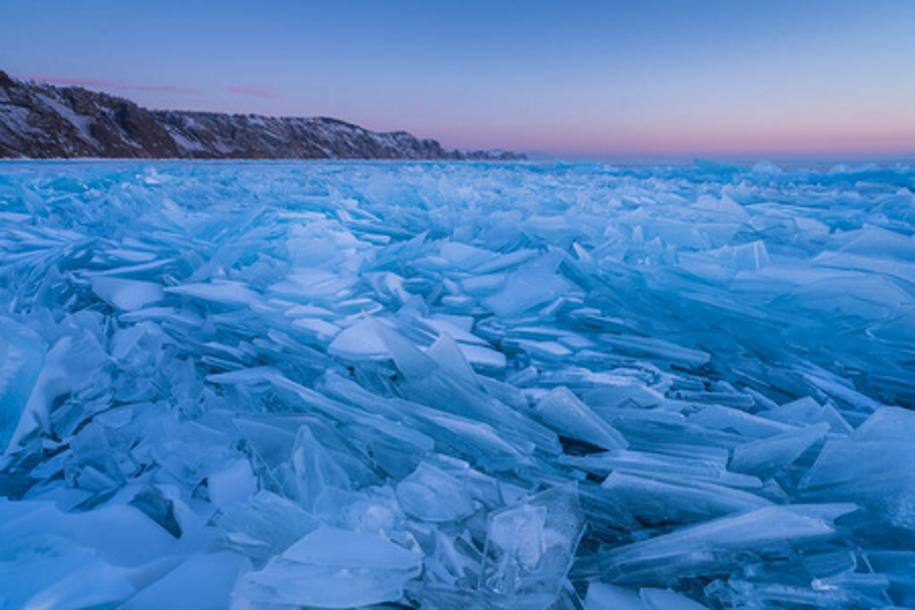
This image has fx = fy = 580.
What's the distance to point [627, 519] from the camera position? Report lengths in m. 1.800 m
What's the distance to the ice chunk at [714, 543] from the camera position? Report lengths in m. 1.555 m
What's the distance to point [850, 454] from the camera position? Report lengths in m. 1.800 m
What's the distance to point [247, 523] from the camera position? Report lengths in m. 1.653 m
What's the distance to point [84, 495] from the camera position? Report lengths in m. 2.126 m
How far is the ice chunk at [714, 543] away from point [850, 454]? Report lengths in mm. 612 mm
